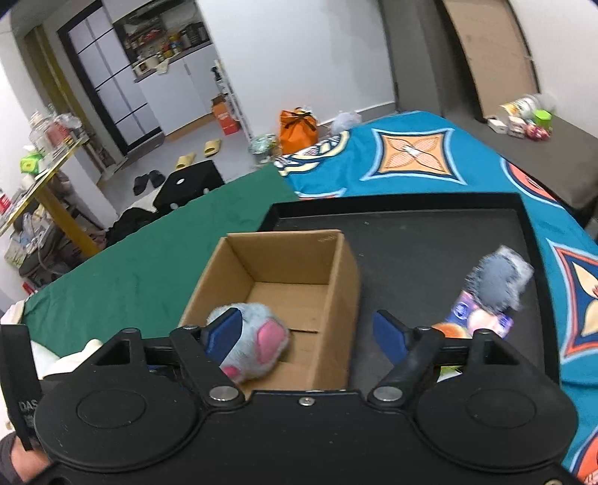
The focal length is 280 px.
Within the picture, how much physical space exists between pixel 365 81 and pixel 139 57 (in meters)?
2.294

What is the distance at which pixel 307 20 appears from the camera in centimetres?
107.1

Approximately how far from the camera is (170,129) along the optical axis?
228.8 cm

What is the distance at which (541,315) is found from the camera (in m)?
0.237

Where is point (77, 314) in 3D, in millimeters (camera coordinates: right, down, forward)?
(-552, 163, 486)

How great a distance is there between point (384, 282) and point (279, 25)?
4.505ft

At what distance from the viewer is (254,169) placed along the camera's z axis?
1.504 metres

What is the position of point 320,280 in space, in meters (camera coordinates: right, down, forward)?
(0.017, 0.043, 0.352)

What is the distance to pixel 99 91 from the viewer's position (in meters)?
2.046

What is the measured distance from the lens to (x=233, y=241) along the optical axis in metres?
0.342

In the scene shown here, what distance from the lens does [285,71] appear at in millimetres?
1244

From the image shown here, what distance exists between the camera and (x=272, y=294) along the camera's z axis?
1.215 feet

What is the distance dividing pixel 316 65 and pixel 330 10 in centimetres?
34.4

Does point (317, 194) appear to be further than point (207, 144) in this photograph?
No

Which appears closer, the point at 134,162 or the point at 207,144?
the point at 207,144

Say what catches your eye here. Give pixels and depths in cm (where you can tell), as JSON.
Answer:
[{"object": "plush", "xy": [258, 343], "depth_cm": 25.9}, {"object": "teal patterned cover", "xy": [411, 164], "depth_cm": 48.2}, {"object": "grey ledge", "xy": [541, 159]}, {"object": "dark grey felt toy", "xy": [497, 284], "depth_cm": 24.4}, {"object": "purple packet", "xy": [464, 315], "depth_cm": 26.1}, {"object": "box", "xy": [344, 284], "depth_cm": 26.7}]

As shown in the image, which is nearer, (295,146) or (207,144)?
(295,146)

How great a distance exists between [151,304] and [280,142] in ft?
3.766
